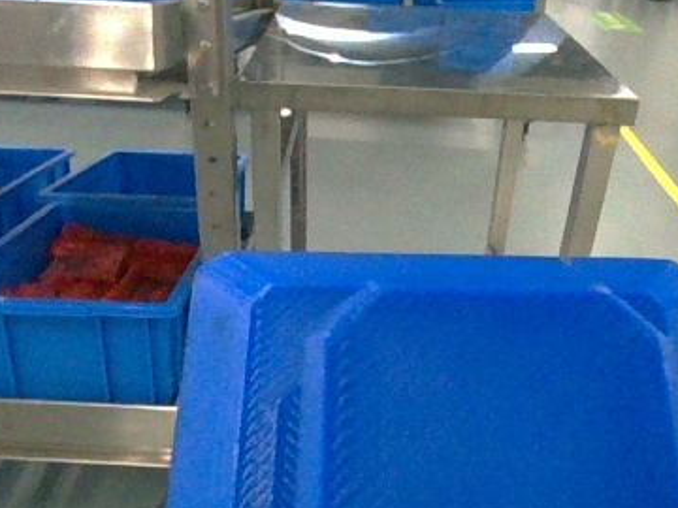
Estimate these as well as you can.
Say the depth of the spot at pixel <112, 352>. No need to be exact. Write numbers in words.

One thousand seventy millimetres.

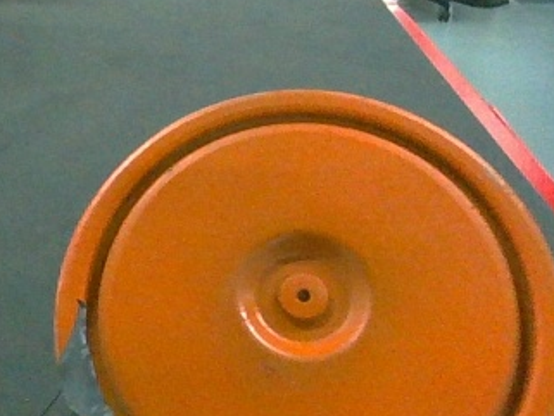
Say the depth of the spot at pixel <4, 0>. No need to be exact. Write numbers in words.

One thousand one hundred forty-four millimetres.

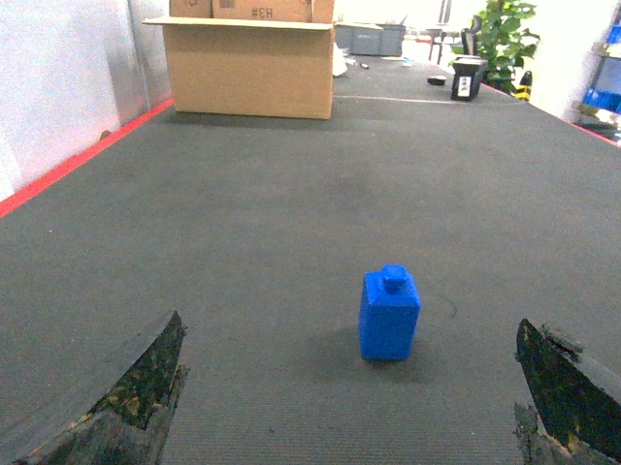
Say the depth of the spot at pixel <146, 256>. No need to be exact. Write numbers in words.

Five hundred six millimetres.

